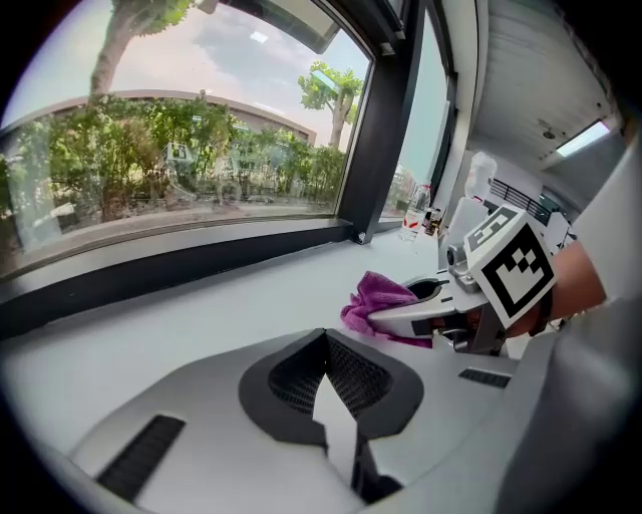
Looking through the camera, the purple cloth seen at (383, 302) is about 16 cm away.
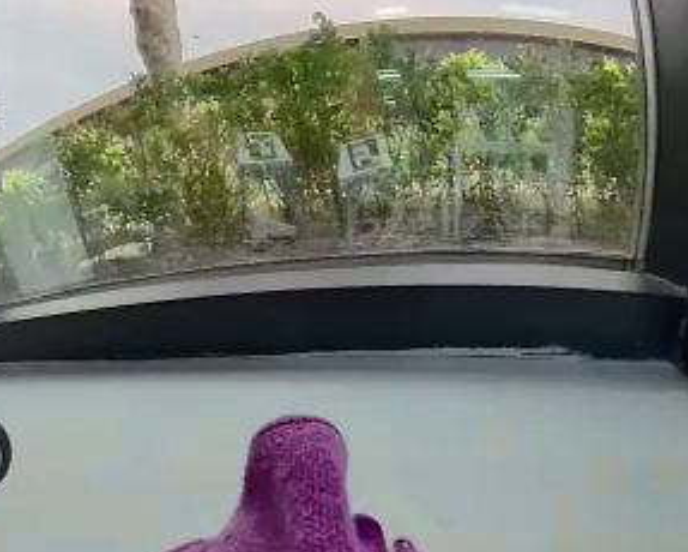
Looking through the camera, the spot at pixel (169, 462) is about 16 cm away.
